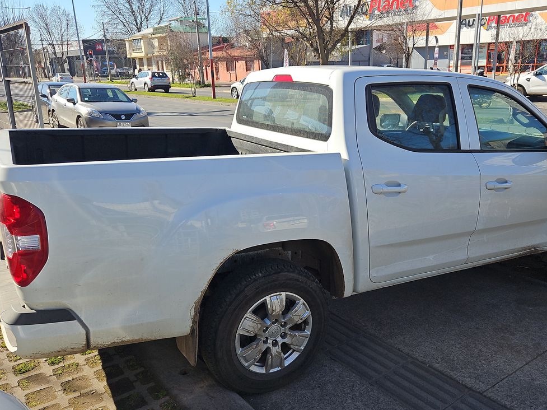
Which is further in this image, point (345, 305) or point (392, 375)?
point (345, 305)

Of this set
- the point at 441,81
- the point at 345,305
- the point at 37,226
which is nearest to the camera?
the point at 37,226

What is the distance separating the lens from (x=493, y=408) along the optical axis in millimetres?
3043

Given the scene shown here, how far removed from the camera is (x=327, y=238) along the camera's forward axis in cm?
319

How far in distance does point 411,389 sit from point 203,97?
106 feet

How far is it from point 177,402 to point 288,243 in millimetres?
1167

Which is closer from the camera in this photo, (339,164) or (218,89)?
(339,164)

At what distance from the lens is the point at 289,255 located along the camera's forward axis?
3.53 meters

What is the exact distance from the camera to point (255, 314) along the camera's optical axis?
10.3 ft

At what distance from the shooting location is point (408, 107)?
3773 millimetres

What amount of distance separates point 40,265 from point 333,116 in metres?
1.96

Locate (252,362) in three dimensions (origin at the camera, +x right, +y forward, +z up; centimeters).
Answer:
(-13, 315, -96)

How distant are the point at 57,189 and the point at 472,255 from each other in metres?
2.98

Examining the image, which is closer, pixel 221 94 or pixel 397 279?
pixel 397 279

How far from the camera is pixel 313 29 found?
16.4 m

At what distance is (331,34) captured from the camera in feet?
50.9

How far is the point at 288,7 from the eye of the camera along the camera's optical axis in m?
14.8

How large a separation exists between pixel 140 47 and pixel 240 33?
42.1 metres

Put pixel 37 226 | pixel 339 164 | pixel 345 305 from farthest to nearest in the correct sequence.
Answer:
pixel 345 305 → pixel 339 164 → pixel 37 226

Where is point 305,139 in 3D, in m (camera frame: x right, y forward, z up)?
(0.23, 3.66, 0.46)

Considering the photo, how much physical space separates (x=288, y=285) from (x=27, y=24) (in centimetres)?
423

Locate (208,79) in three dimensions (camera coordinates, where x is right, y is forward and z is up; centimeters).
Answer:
(-756, 6175, 1472)

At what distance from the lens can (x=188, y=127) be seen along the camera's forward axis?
15.6 feet
